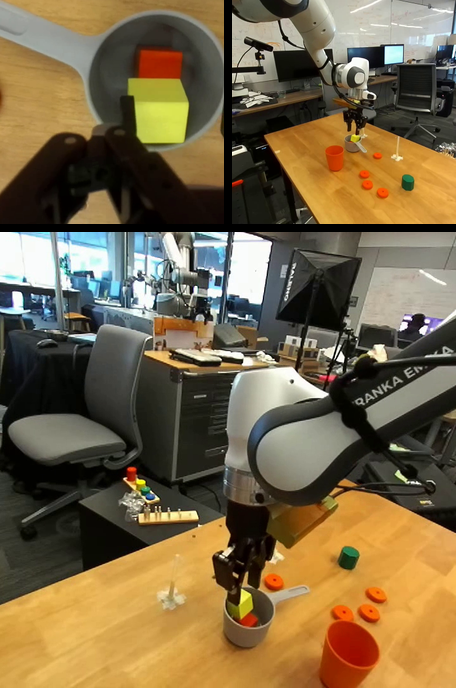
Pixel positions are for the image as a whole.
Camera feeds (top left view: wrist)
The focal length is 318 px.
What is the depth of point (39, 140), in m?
0.253
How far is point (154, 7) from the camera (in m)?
0.236
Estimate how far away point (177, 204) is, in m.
0.079
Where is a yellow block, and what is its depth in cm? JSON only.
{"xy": [162, 121], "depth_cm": 18.7}
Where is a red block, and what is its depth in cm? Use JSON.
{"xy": [160, 64], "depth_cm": 20.8}
